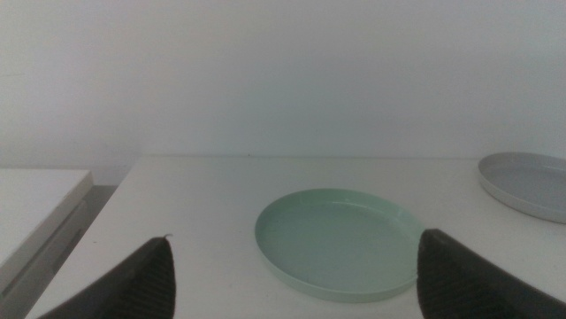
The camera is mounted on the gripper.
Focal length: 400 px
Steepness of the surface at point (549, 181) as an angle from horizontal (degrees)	0
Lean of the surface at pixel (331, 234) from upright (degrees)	89
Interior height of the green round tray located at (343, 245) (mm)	15
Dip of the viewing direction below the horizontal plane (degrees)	25
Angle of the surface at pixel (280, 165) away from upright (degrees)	90
